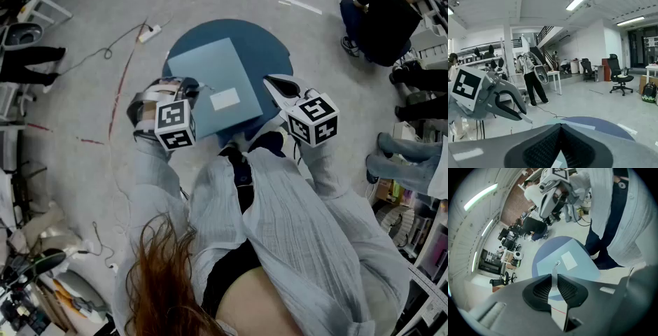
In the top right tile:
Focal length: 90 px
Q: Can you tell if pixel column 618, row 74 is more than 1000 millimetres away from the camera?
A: Yes
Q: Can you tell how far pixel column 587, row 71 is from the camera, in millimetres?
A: 3620 millimetres or so.
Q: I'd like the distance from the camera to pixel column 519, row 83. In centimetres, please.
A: Around 270 centimetres.
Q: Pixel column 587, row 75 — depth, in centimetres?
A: Pixel column 587, row 75 sits about 371 centimetres away.
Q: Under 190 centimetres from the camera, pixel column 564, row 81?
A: No
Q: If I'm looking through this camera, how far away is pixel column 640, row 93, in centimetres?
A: Roughly 165 centimetres from the viewpoint.
